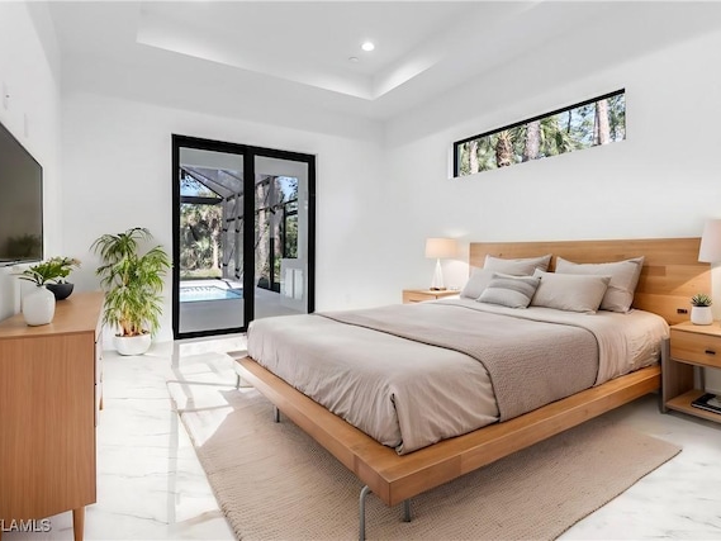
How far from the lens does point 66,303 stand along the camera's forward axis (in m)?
2.59

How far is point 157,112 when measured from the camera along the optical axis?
4650 mm

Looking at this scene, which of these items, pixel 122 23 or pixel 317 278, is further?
pixel 317 278

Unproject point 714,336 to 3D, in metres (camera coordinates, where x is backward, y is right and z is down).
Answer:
(-2.51, 2.12, 0.39)

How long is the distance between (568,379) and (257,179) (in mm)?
4325

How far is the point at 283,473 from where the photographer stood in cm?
206

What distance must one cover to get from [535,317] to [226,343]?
331cm

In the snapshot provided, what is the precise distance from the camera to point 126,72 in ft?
14.6

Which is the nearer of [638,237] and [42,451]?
[42,451]

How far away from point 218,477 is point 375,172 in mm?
4917

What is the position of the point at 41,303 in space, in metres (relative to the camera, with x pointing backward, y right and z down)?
(-1.68, -1.24, 0.13)

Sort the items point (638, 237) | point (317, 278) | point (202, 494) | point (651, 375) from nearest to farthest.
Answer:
point (202, 494) → point (651, 375) → point (638, 237) → point (317, 278)

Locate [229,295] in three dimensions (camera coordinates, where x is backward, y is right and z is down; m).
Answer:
(-5.38, -1.63, 0.32)

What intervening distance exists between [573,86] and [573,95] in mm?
77

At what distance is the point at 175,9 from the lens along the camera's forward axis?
3828 millimetres

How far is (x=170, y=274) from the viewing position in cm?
474

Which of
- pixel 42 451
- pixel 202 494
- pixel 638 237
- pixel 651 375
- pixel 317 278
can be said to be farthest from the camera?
pixel 317 278

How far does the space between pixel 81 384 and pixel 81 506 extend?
45 cm

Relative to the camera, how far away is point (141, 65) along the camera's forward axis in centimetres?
445

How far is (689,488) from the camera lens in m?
1.89

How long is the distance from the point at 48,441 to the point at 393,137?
5.43 m

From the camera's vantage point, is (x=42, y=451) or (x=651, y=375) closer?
(x=42, y=451)

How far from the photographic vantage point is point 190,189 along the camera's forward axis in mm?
5009
